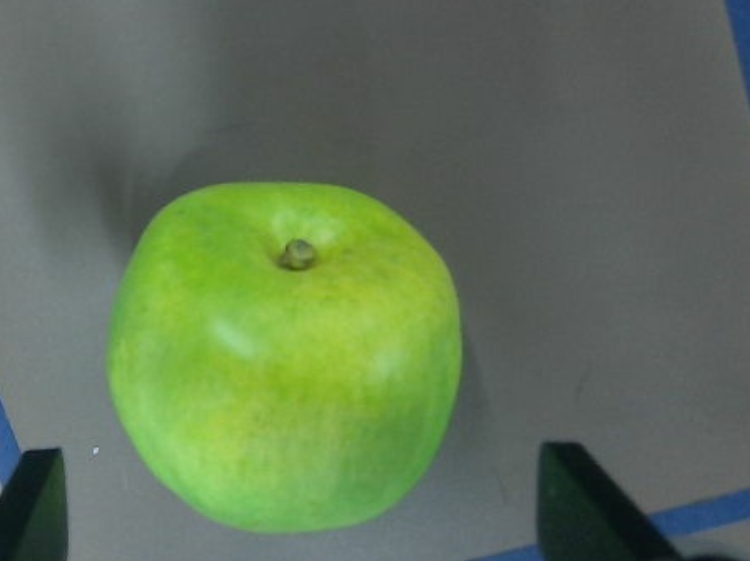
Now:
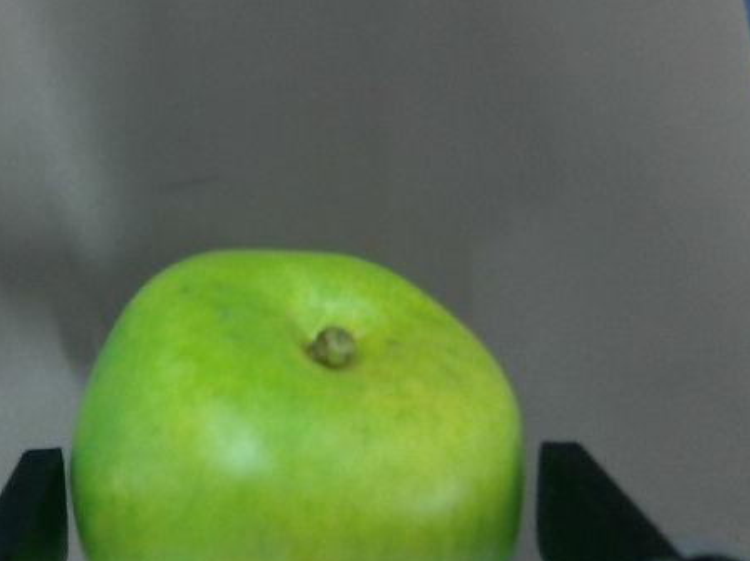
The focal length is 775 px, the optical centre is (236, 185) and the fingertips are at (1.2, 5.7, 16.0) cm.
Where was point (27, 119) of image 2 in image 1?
[95, 77]
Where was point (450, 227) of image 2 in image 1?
[450, 163]
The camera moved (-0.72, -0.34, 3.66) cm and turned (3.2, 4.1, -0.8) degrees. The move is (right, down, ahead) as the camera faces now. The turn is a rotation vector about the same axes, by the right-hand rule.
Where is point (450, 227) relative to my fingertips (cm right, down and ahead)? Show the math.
Match in image 1: (450, 163)
Lens distortion: small
Corrected for the turn = (450, 163) rotated by (-3.2, -4.1, 0.8) degrees = (391, 209)
Shift in x = 391 − 450 = -59 px
Pixels from centre = 391 − 236 = 155 px
Depth = (focal length × move right − pixels from centre × move ahead) ÷ shift = (775 × (-0.72) − 155 × 3.66) ÷ (-59) = (-558 − 567.3) ÷ (-59) = -1125.3 ÷ (-59) = 19.1 cm
Right of the camera = (x − centre x) × depth ÷ focal length = (450 − 236) × 19.1 ÷ 775 = 5.3 cm
Down from the camera = (y − centre y) × depth ÷ focal length = (227 − 185) × 19.1 ÷ 775 = 1.0 cm
From the fingertips = (right, down, depth) − fingertips = (5.3, 1.0, 19.1) − (1.2, 5.7, 16.0) = (4.1, -4.7, 3.1) cm
If I closed now, would that point be between the fingertips? no
